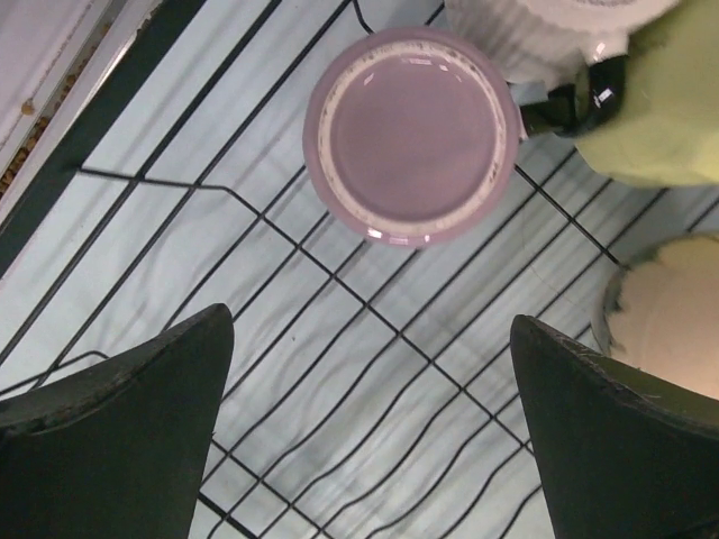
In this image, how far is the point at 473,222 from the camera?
7.31 inches

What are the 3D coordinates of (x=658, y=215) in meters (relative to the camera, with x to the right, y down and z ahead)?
(0.180, -0.033, 0.283)

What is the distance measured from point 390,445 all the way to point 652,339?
0.183 meters

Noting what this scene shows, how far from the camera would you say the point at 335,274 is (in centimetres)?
30.3

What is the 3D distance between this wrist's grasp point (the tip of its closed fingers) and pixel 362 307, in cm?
15.8

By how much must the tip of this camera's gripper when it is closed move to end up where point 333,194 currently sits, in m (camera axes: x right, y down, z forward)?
(-0.013, -0.047, 0.035)

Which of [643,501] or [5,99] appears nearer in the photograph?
[643,501]

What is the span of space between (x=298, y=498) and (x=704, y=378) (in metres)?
0.236

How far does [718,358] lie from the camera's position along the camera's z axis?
0.183 m

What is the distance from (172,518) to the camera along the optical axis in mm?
109

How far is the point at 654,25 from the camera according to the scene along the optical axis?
0.573 feet

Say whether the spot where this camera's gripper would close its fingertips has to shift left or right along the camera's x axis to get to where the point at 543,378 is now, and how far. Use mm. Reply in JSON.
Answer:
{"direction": "right", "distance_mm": 44}

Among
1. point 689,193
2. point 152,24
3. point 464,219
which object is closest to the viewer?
point 152,24

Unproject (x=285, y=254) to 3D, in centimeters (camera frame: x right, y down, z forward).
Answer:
(-4.6, -0.9, 30.5)

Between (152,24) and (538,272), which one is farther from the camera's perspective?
(538,272)

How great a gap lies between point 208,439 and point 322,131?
0.365ft

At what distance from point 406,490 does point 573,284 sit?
0.177 m

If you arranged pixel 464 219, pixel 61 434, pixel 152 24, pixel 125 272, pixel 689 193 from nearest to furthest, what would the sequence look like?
pixel 61 434 → pixel 152 24 → pixel 464 219 → pixel 689 193 → pixel 125 272

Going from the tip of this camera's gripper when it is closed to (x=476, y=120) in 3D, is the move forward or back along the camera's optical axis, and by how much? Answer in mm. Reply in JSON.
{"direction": "forward", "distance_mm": 28}

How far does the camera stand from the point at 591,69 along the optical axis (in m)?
0.187

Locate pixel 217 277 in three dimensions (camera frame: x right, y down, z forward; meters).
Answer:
(-0.091, 0.005, 0.311)

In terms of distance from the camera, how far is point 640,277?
0.219 metres

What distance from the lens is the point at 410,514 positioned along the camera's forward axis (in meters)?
0.332

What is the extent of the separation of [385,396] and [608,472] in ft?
0.771

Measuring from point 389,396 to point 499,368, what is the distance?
0.074 metres

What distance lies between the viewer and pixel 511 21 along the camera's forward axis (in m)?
0.176

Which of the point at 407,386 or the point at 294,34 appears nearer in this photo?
the point at 294,34
